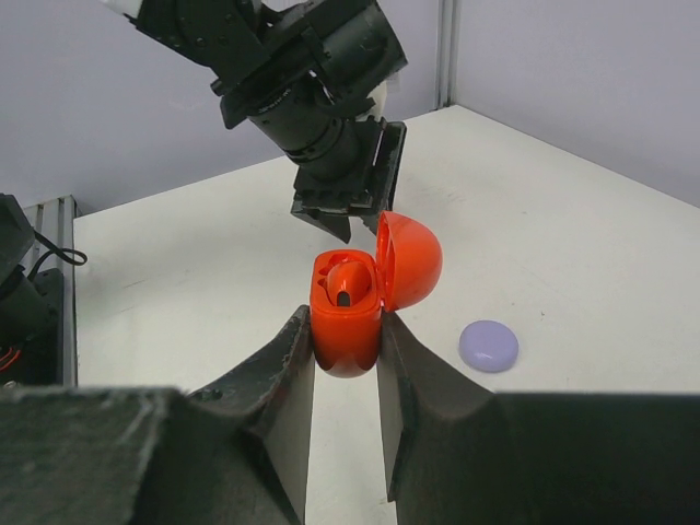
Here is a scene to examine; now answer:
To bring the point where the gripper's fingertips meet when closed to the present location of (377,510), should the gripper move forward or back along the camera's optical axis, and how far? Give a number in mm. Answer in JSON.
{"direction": "forward", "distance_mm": 135}

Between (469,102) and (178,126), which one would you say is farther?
(469,102)

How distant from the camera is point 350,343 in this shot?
116 mm

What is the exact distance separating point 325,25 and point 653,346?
1.219 feet

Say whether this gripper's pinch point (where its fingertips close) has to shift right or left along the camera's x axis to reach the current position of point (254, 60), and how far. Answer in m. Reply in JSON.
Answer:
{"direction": "left", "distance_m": 0.061}

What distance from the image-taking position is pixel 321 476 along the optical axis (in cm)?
30.4

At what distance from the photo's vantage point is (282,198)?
0.609 m

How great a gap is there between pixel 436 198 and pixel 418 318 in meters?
0.222

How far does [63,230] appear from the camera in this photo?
59.9cm

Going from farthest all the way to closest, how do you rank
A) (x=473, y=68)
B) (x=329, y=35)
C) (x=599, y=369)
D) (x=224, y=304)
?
(x=473, y=68), (x=224, y=304), (x=599, y=369), (x=329, y=35)

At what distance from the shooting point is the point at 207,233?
1.828 feet

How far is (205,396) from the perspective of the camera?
0.073 meters

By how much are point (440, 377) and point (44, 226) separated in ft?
2.303

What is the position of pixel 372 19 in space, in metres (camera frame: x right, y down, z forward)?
(0.013, -0.160, 0.274)

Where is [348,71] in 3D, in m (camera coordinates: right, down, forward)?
(-0.002, -0.131, 0.286)

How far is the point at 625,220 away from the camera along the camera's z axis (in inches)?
19.95

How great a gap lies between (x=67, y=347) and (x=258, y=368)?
0.420m

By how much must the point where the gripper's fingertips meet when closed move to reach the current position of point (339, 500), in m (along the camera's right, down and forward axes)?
(-0.007, 0.144, 0.142)

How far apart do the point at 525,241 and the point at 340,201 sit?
244mm

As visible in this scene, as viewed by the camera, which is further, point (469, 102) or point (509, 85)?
point (469, 102)

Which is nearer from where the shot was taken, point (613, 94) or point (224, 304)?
point (224, 304)

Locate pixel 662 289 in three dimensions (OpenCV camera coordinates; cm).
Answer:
(30.8, 2.4, 41.8)

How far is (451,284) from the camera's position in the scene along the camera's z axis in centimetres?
44.6

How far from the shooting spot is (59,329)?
1.415 feet

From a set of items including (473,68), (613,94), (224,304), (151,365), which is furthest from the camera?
(473,68)

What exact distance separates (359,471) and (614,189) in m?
0.496

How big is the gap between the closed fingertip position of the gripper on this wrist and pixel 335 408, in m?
0.221
